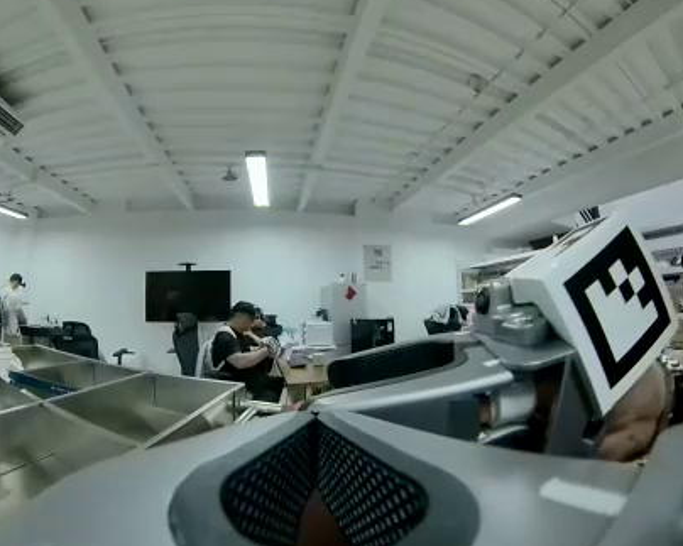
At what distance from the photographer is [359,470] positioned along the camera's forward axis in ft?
0.252

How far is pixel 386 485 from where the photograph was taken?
66 mm

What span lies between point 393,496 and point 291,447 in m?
0.042

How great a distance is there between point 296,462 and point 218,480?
4.1cm

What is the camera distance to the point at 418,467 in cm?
6.4

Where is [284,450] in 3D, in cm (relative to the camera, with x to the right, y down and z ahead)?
(-2.0, 6.6, 8.2)

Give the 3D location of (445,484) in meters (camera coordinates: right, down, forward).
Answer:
(0.029, 0.057, 0.056)

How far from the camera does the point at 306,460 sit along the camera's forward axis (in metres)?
0.094

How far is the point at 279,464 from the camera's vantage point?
0.078m

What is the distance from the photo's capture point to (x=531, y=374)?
4.91 inches

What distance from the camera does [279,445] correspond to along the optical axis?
81 mm

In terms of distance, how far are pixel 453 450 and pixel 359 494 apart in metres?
0.037

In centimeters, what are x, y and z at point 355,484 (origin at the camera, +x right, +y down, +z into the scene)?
(0.7, 7.7, 7.8)

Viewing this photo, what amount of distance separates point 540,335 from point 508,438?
64 mm

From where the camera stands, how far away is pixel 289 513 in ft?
0.258

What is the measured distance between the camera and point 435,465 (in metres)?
0.063

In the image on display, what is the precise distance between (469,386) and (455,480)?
0.074 meters
